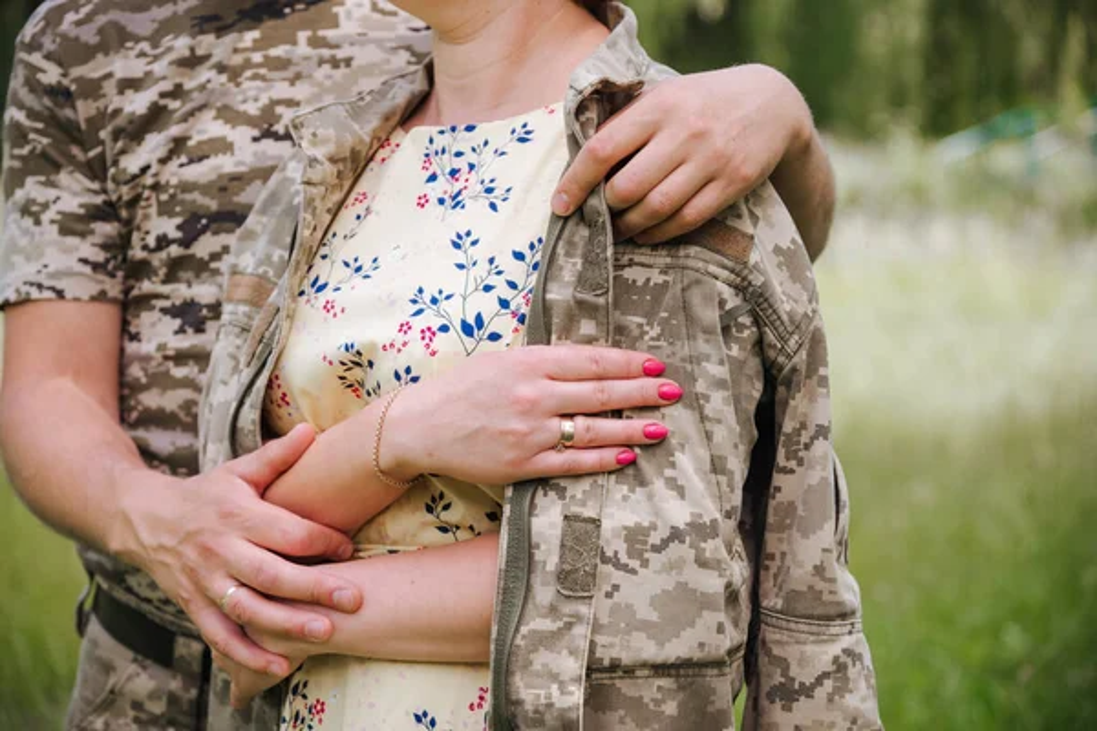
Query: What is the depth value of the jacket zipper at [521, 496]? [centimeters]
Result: Close to 110.6 cm.
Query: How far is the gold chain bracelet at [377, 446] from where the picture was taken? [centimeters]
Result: 112.9 cm.
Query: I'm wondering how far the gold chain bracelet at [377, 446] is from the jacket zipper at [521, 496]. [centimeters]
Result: Close to 9.4 cm.
